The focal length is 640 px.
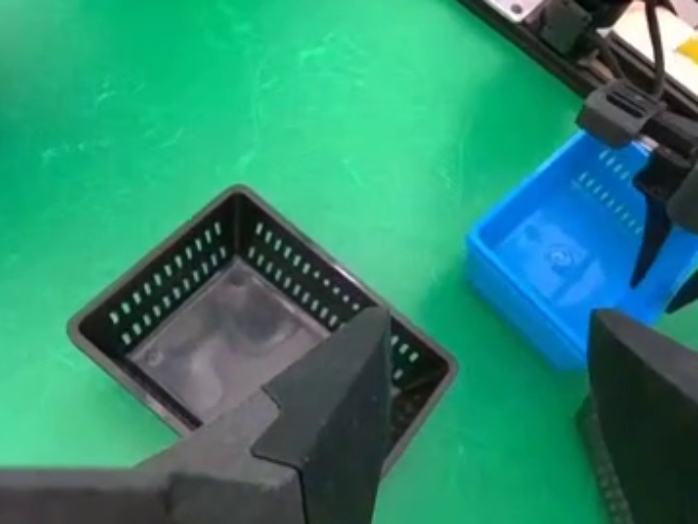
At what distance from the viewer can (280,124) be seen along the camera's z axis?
439 millimetres

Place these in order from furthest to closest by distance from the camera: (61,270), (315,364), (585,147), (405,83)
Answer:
(405,83) > (585,147) > (61,270) > (315,364)

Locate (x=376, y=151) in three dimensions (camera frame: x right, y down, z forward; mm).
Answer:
(20, -78, 443)

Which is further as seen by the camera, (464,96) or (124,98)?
(464,96)

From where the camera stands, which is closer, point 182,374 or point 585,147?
point 182,374

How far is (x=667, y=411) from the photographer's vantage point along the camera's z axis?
73 millimetres

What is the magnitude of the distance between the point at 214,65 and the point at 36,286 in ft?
0.614

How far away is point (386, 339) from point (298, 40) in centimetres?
41.8

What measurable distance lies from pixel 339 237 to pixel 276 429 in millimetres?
345

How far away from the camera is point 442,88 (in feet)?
1.573

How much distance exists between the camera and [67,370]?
0.353m

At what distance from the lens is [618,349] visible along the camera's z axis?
8.8cm

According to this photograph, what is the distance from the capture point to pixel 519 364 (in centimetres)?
39.6

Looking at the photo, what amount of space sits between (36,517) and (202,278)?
0.336m

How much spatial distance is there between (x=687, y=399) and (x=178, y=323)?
1.070 feet

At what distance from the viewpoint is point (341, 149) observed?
0.439 m

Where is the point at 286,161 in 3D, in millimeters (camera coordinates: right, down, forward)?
(-40, -67, 428)

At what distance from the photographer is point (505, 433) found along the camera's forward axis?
376 mm

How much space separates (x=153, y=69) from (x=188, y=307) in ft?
0.575

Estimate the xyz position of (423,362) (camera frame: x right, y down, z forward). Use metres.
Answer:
(0.041, 0.054, 0.339)

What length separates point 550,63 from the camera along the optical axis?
502mm

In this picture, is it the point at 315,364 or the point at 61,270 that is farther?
the point at 61,270

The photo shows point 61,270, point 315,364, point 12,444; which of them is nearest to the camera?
point 315,364
